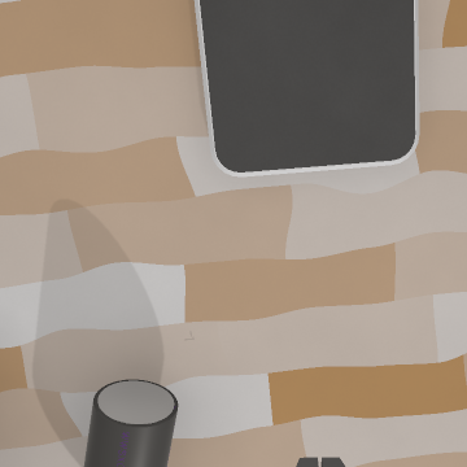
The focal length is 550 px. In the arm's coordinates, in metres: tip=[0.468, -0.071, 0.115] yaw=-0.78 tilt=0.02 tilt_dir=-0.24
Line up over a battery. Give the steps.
Battery: pixel (131, 426)
Going straight down, the gripper lands at: (294, 296)
Error right in the picture ≈ -0.062 m
Error up in the picture ≈ -0.039 m
Picture right, in the arm's axes = (cos(yaw), sin(yaw)) = (cos(-0.78), sin(-0.78)) = (0.711, -0.703)
Picture up, in the arm's axes = (-sin(yaw), cos(yaw)) = (0.703, 0.711)
Move = error right × picture right + error up × picture up = -0.062 × (0.711, -0.703) + (-0.039) × (0.703, 0.711) = (-0.071, 0.016) m
Goal = tip + move = (0.468, -0.071) + (-0.071, 0.016) = (0.397, -0.055) m
Distance to move = √((-0.071)² + 0.016²) = 0.073 m
Lined up already (within 0.02 m)? 0.073 ≥ 0.02, so no
